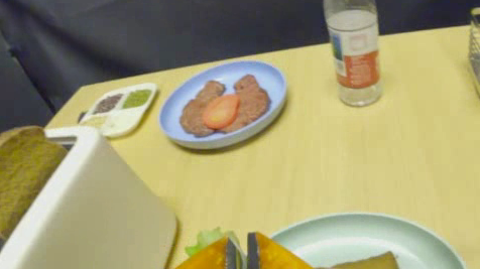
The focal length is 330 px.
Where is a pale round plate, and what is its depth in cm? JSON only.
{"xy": [233, 70], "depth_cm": 58.6}
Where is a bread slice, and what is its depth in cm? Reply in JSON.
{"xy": [18, 160], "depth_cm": 19.8}
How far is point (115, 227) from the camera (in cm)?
23.6
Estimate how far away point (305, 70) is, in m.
0.577
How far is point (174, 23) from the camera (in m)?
0.762
